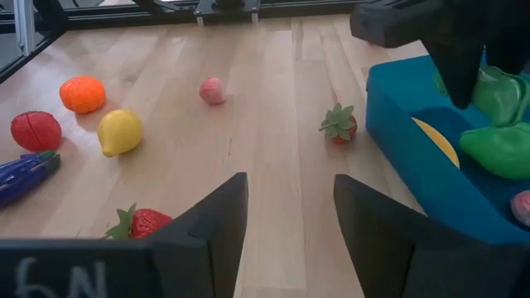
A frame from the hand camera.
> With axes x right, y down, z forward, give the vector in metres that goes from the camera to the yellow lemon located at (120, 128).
-0.151, -0.020, 0.281
